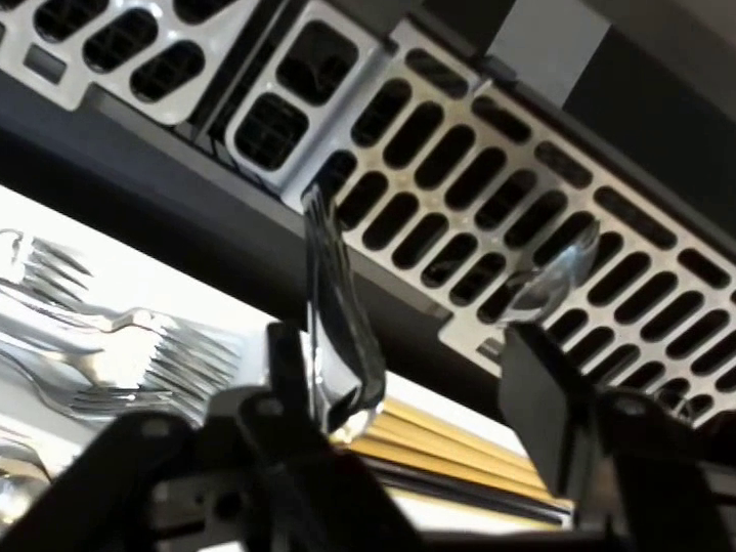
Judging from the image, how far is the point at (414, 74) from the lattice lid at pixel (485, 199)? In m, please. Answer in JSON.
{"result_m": 0.047}
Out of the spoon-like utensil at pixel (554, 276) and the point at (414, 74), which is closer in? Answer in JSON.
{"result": "point at (414, 74)"}
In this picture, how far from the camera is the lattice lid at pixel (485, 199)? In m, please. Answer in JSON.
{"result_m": 0.244}
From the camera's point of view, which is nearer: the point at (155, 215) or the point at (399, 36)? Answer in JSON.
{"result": "point at (399, 36)"}
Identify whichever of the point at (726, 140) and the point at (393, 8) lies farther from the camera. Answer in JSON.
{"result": "point at (726, 140)"}
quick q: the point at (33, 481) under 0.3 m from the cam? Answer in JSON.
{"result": false}
